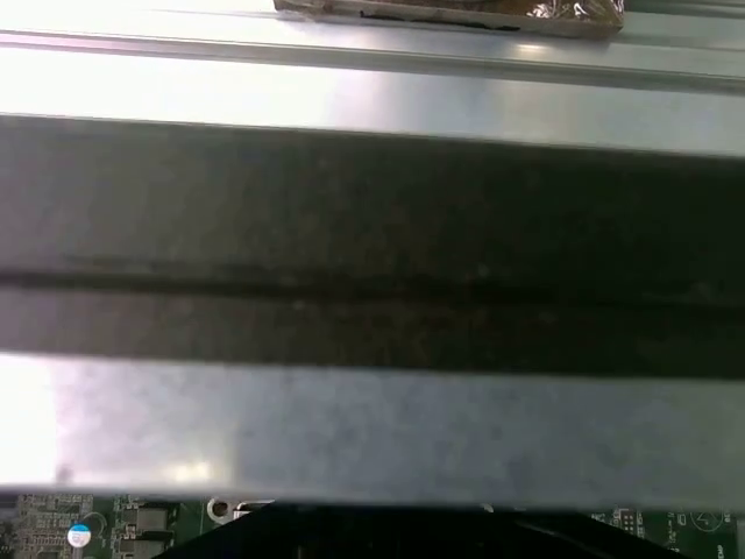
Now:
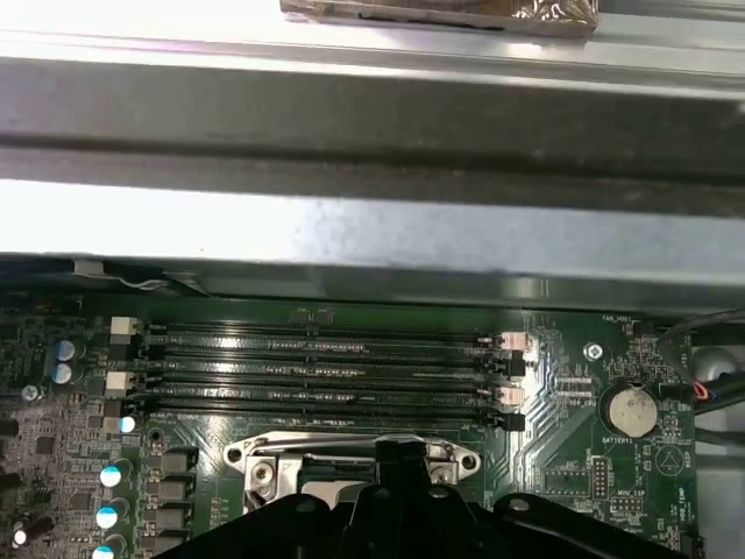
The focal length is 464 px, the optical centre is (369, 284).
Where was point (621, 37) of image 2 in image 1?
[647, 38]
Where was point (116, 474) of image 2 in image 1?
[86, 533]
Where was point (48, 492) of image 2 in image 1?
[8, 552]
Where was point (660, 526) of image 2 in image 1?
out of view
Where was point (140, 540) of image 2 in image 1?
out of view
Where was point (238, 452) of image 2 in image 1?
[224, 504]
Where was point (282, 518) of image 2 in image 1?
on the gripper
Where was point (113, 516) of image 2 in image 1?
out of view
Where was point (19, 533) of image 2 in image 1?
out of view
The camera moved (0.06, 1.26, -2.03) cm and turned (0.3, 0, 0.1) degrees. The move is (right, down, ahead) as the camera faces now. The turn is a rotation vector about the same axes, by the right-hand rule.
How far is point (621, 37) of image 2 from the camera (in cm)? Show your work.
Same point in image 1: (647, 38)
Lens distortion: small
Without the rotation = (647, 38) rotated by (-0.3, 0, -0.1) degrees = (646, 41)
Disparity in x = 646 - 621 = 25 px
Pixels from centre = 646 - 369 = 277 px
Depth = (focal length · move right - pixels from centre · move ahead) / disparity = (464 · 0.06 - 277 · (-2.03)) / 25 = (27.84 - (-562.31)) / 25 = 590.15 / 25 = 23.6 cm
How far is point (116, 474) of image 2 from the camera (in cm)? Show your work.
Same point in image 1: (86, 533)
Lens distortion: small
Without the rotation = (86, 533) rotated by (-0.3, 0, -0.1) degrees = (86, 537)
Disparity in y = 537 - 474 = 63 px
Pixels from centre = 537 - 284 = 253 px
Depth = (focal length · move down - pixels from centre · move ahead) / disparity = (464 · 1.26 - 253 · (-2.03)) / 63 = (584.64 - (-513.59)) / 63 = 1098.23 / 63 = 17.4 cm
